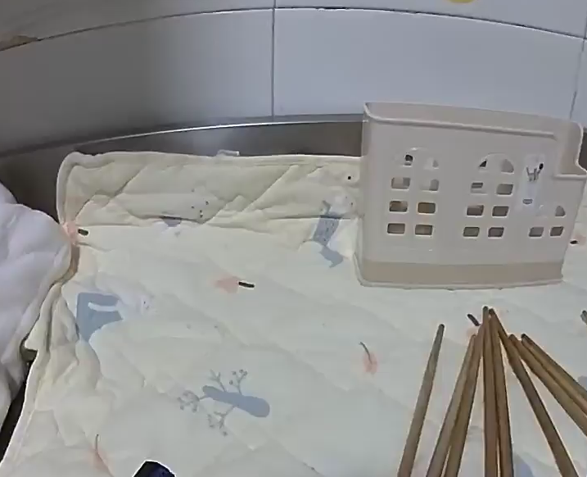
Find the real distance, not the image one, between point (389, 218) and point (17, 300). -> 29.7 cm or so.
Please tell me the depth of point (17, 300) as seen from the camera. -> The camera is 34.5 cm from point (17, 300).
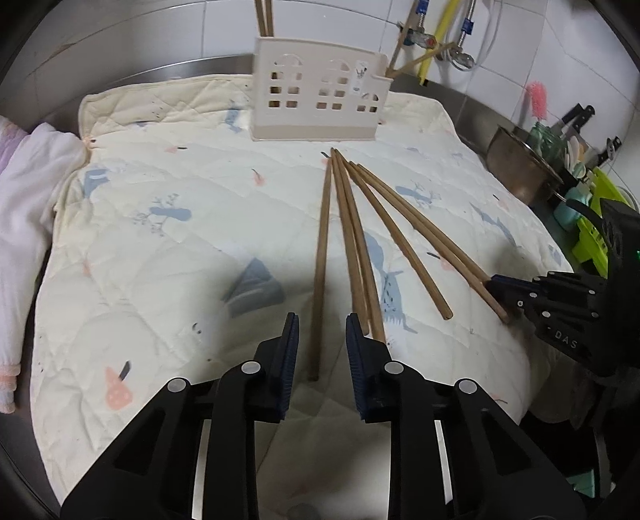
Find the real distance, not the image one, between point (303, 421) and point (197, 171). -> 25.2 cm or so.
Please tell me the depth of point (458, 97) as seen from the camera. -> The camera is 47.6 cm from point (458, 97).
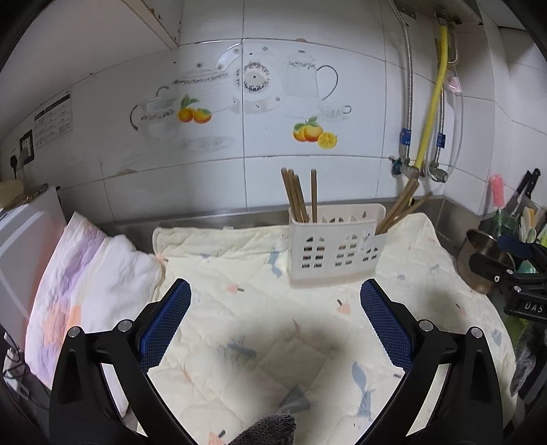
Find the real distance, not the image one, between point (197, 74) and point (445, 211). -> 79.8 cm or so.
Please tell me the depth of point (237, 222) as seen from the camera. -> The camera is 43.5 cm from point (237, 222).
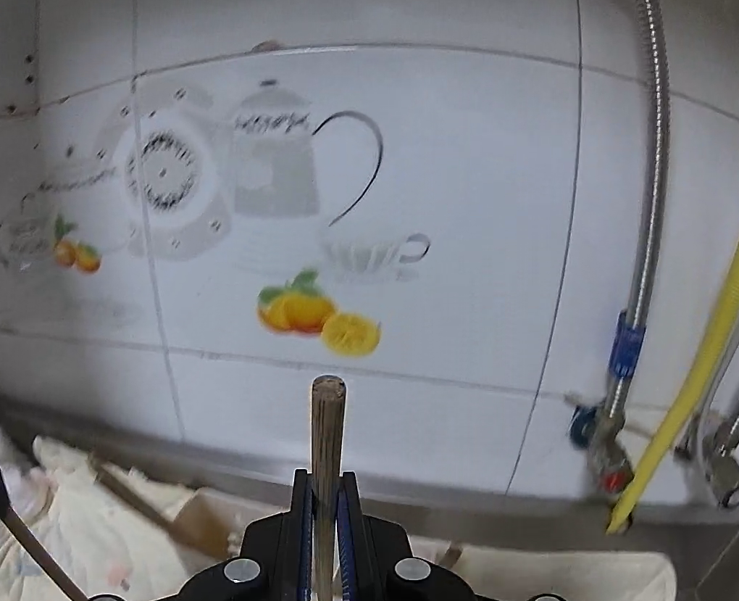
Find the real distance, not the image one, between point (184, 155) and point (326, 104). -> 11.9 cm or so.
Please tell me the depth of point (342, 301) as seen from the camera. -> The camera is 34.2 cm from point (342, 301).
